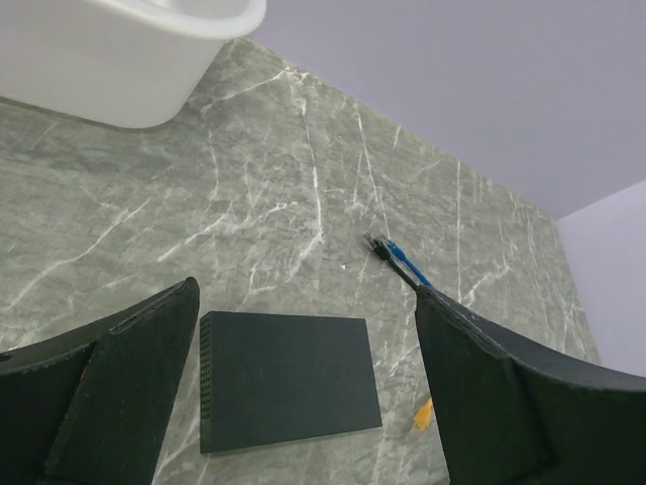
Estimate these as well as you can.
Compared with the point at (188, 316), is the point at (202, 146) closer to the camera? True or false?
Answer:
False
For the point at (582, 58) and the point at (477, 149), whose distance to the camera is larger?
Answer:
The point at (477, 149) is the more distant one.
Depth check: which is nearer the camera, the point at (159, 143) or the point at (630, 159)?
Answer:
The point at (159, 143) is nearer.
